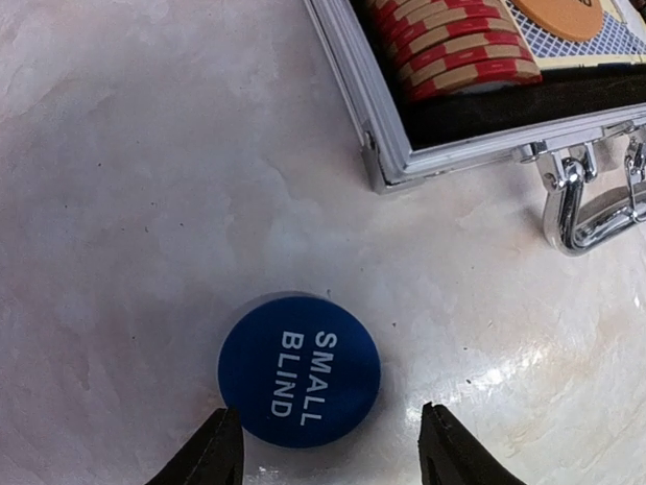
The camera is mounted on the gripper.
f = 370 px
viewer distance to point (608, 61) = 0.094 m.
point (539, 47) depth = 0.092 m.
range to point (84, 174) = 0.107 m.
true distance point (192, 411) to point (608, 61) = 0.189 m.
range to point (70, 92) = 0.108 m.
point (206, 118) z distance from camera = 0.110 m.
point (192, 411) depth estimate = 0.105 m.
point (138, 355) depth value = 0.105 m.
